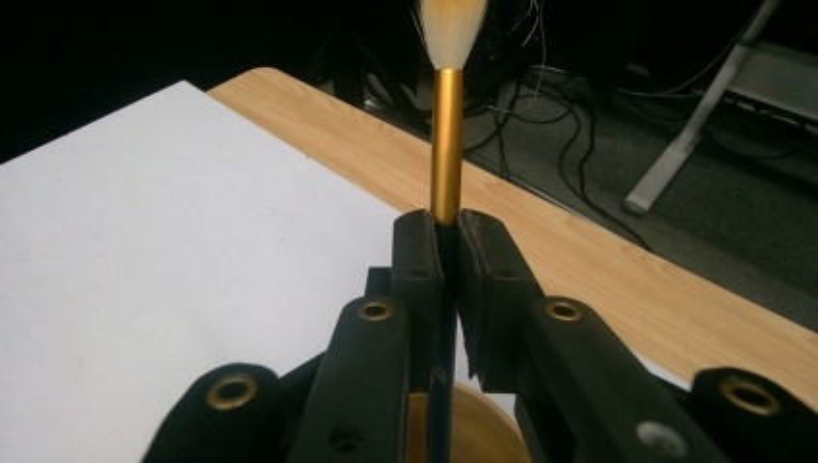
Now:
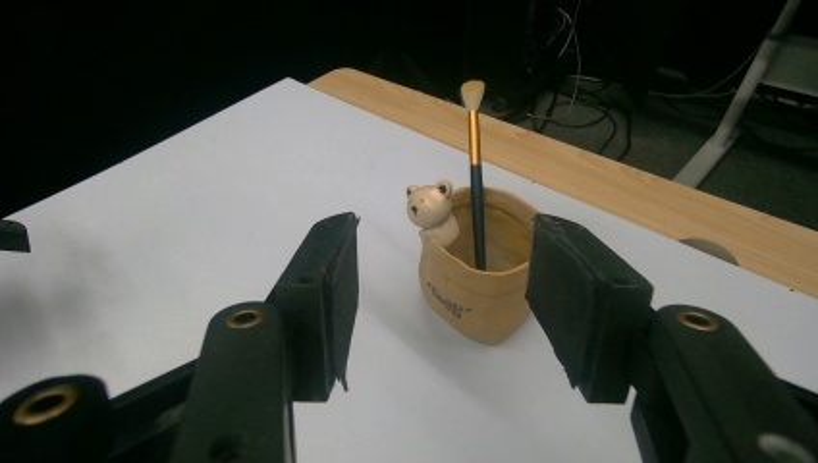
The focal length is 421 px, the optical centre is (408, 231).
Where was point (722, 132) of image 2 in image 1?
[686, 137]
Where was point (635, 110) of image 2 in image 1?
[599, 107]
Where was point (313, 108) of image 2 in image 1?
[210, 133]
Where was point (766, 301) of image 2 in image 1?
out of view
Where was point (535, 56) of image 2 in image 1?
[499, 43]
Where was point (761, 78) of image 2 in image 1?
[728, 84]
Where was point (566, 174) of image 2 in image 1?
[551, 254]
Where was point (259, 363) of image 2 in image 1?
on the gripper
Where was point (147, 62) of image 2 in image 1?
out of view
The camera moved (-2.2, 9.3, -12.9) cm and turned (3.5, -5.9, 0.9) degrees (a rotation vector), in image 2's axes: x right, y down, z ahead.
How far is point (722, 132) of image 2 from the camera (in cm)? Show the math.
Same point in image 1: (686, 137)
Lens distortion: small
Without the rotation = (686, 137) rotated by (-3.5, 5.9, -0.9) degrees = (747, 152)
Shift in x = 747 − 722 = 25 px
Pixels from centre = 747 − 408 = 339 px
Depth = (focal length × move right − pixels from centre × move ahead) ÷ shift = (421 × (-2.2) − 339 × (-12.9)) ÷ 25 = (-926.2 − (-4373.1)) ÷ 25 = 3446.9 ÷ 25 = 137.9 cm
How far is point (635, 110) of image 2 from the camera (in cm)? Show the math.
Same point in image 1: (599, 107)
Lens distortion: small
Without the rotation = (599, 107) rotated by (-3.5, 5.9, -0.9) degrees = (648, 125)
Shift in y = 125 − 110 = 15 px
Pixels from centre = 125 − 231 = -106 px
Depth = (focal length × move down − pixels from centre × move ahead) ÷ shift = (421 × 9.3 − (-106) × (-12.9)) ÷ 15 = (3915.3 − 1367.4) ÷ 15 = 2547.9 ÷ 15 = 169.9 cm
